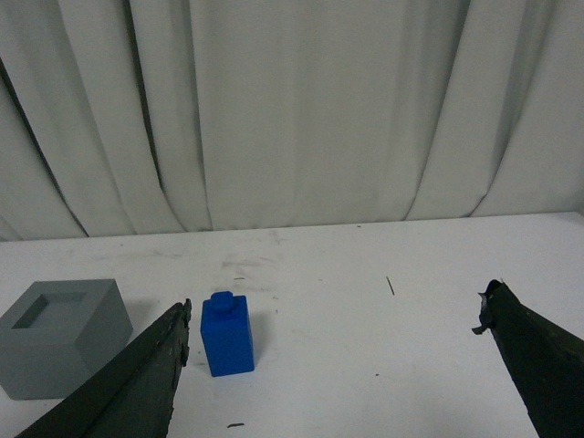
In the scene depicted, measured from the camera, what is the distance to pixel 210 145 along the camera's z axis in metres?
0.518

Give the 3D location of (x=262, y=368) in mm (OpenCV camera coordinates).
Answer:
(-32, 155, 387)

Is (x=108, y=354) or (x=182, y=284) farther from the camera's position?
(x=182, y=284)

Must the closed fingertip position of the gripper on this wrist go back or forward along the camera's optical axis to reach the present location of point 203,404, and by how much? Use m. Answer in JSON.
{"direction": "forward", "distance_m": 0.252}

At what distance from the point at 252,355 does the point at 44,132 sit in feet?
1.346

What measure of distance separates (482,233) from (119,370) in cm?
63.1

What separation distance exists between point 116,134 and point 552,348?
1.746 feet

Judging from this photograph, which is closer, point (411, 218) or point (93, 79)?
point (93, 79)

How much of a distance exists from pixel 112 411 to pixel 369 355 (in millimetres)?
369

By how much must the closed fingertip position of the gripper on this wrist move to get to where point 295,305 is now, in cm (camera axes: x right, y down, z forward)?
(-0.5, 8.3, 36.9)

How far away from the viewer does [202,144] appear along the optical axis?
0.522 meters

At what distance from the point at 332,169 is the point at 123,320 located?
1.153 feet

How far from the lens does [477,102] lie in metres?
0.499

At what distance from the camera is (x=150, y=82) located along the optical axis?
0.461m

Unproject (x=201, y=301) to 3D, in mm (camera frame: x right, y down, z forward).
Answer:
(-121, 104, 481)

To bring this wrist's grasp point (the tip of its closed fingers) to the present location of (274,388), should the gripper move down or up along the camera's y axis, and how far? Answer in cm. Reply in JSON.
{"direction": "down", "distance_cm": 14.4}

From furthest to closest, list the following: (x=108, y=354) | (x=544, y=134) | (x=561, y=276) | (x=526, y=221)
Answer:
(x=526, y=221) > (x=544, y=134) > (x=561, y=276) > (x=108, y=354)

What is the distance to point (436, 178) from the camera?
1.887 feet

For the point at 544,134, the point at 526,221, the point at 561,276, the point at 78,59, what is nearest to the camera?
the point at 78,59

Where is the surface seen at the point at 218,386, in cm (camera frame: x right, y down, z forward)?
(-7.6, 16.7, 37.0)

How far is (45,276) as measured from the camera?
1.760 ft

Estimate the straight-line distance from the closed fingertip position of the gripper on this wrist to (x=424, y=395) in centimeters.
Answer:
31.8

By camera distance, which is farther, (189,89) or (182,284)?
(182,284)

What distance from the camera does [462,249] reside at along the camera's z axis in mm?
560

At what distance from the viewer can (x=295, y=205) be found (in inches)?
23.65

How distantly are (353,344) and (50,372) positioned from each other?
307mm

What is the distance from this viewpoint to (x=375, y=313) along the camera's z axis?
452 mm
